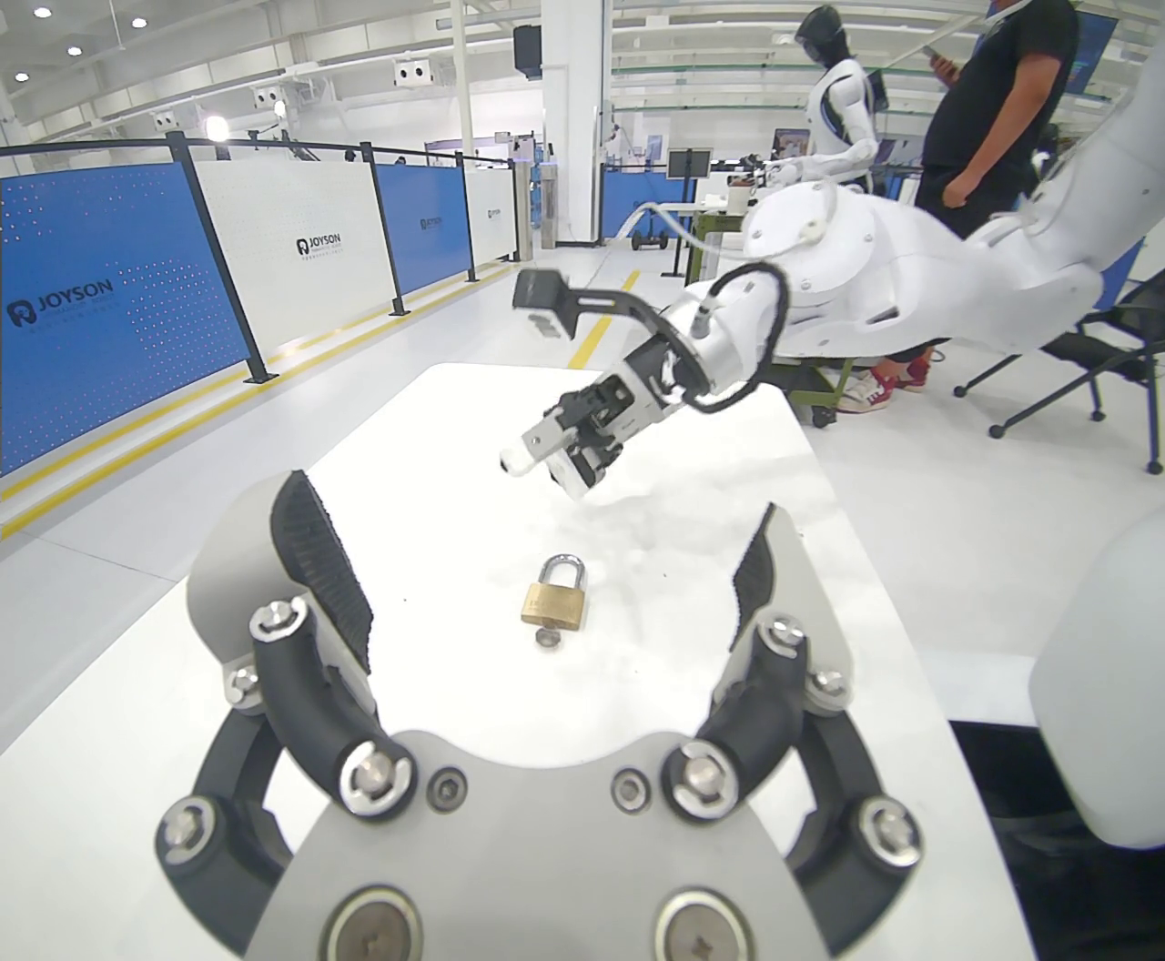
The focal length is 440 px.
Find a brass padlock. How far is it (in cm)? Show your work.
Location: (552, 605)
Endpoints: (531, 586), (585, 594)
Size in the image = √((585 − 531)² + (594 − 586)²) = 55 px
Actual size ≈ 4.3 cm
Depth = focal length × actual size / size in the image = 440 × 4.3 / 55 = 34.4 cm
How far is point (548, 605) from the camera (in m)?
0.329
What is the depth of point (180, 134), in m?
1.750
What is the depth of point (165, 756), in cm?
24.4
